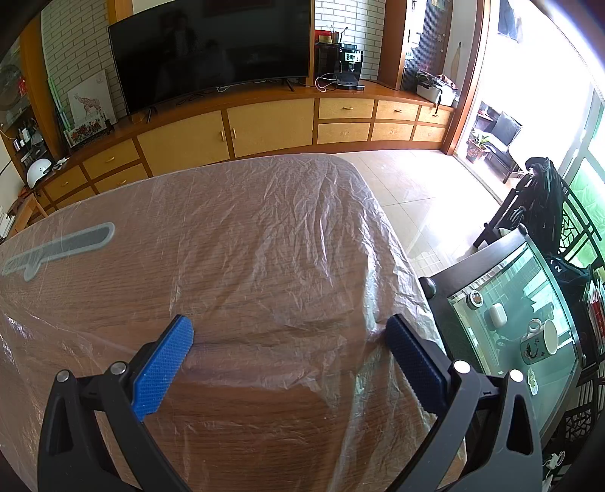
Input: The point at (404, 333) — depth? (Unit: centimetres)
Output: 8.8cm
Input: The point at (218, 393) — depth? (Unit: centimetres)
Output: 9.1cm
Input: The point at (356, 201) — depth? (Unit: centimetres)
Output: 16.4cm
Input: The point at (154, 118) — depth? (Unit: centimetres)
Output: 107.8cm
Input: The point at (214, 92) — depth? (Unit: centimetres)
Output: 125.2cm
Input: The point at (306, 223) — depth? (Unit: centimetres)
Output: 15.1cm
